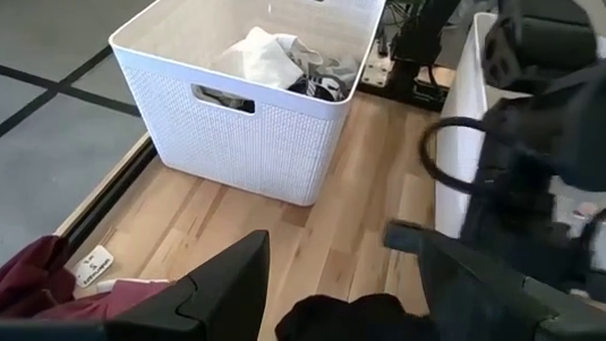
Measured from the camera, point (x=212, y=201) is 561 mm away.
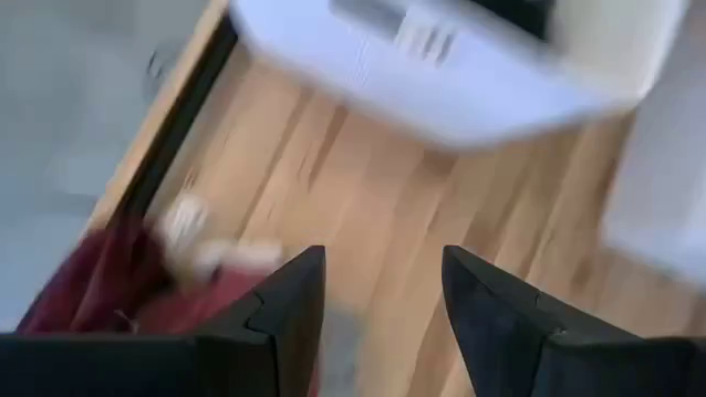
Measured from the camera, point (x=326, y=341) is 353 mm away.
